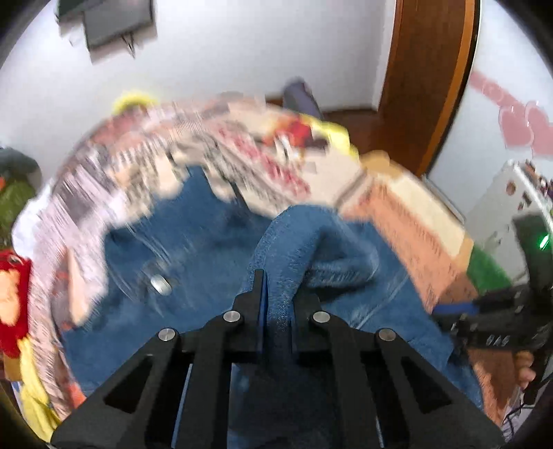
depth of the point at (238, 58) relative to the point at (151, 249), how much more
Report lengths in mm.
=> 839mm
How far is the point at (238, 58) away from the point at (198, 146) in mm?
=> 1179mm
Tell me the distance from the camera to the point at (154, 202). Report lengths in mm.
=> 240mm
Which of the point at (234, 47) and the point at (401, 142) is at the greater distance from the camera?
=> the point at (401, 142)
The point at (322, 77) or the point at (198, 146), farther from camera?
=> the point at (322, 77)
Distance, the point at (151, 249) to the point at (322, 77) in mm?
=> 1792mm
